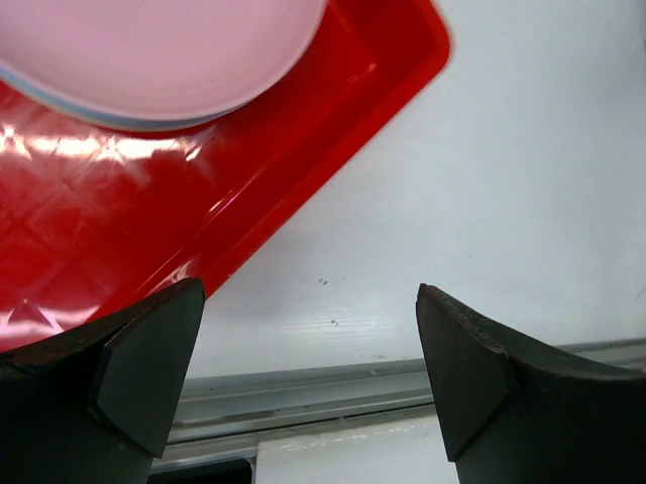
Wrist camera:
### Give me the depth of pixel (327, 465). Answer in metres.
Roughly 0.382 metres.

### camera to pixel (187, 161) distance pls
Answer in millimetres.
Roughly 285 millimetres.

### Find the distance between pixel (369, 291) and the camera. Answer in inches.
I'd estimate 14.5 inches.

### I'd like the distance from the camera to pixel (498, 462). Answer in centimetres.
Depth: 8.0 centimetres.

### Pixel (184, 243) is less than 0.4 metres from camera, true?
Yes.

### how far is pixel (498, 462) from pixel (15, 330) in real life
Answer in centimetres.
It comes to 30.4 centimetres.

